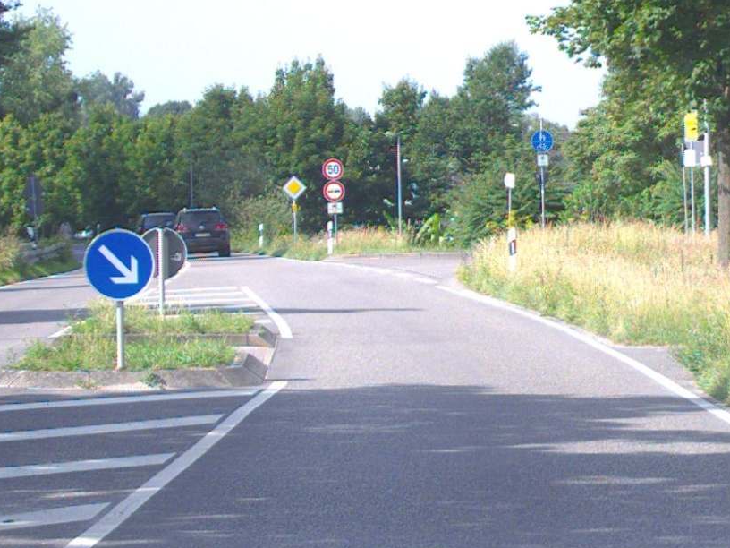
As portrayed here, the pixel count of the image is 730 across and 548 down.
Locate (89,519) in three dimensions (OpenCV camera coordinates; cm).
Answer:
(-139, 123, 1552)

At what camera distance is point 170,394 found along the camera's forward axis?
2531 cm

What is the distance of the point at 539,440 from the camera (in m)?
20.5

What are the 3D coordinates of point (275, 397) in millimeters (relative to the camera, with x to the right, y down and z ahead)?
(-729, 1007, 25282)

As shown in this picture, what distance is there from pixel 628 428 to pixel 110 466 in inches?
189

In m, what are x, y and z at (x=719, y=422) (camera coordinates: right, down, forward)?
(2.59, 1.08, 22.35)

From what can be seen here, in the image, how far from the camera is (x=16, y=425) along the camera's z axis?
22.0 meters

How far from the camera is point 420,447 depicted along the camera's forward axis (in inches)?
792

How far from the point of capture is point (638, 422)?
22419mm

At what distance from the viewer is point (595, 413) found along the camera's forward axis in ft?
76.7

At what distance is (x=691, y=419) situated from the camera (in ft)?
74.9

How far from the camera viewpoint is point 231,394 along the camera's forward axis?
25.2 m

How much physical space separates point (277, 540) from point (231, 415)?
27.5ft

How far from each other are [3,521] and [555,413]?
27.9ft

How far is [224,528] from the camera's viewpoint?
1508 cm
